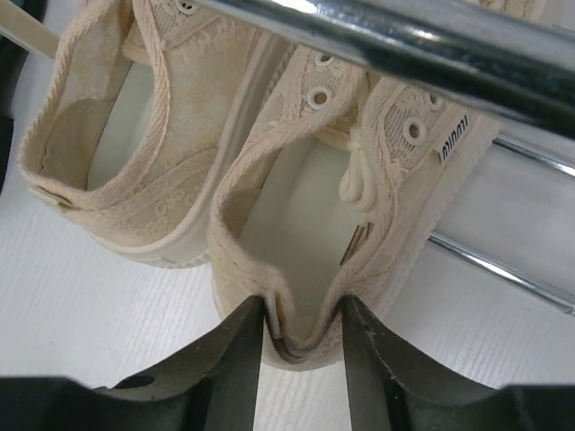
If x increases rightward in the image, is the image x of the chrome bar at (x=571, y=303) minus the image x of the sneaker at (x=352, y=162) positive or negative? positive
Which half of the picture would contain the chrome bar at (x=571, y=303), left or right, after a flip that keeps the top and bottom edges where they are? left
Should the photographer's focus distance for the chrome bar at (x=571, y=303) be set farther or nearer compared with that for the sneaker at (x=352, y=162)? farther
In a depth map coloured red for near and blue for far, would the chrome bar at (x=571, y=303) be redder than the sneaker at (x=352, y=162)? no
